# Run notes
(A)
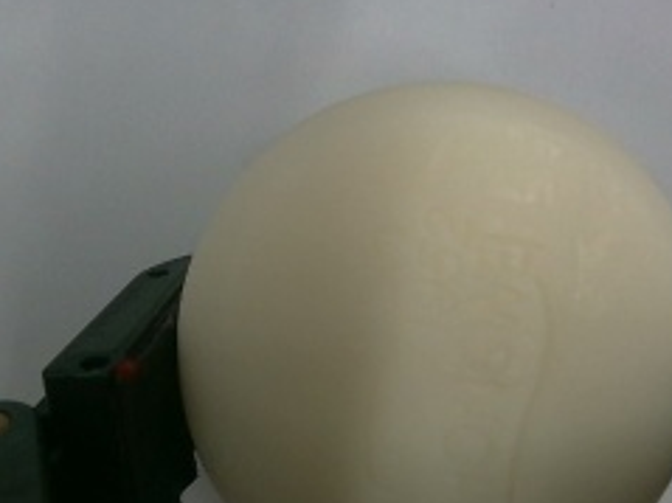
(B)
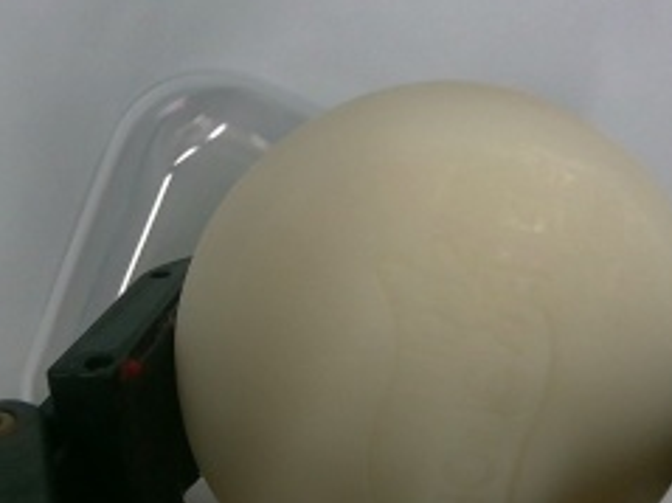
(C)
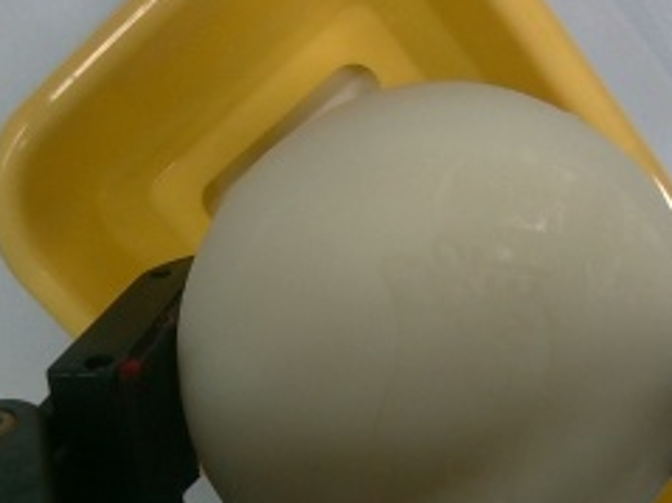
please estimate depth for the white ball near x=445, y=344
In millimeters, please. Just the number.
67
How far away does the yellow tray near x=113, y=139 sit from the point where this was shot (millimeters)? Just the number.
115
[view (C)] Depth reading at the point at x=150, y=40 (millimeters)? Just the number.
101
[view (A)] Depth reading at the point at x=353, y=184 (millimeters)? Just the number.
68
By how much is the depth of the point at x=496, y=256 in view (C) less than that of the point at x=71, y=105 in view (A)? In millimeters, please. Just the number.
44
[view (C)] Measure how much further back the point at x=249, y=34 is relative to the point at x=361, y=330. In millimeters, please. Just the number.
46
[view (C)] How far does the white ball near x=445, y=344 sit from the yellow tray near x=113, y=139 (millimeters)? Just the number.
78
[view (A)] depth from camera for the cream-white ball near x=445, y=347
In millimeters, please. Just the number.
65
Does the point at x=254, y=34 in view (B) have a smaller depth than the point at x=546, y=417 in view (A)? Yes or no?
no
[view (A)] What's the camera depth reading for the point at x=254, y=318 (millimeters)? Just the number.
71
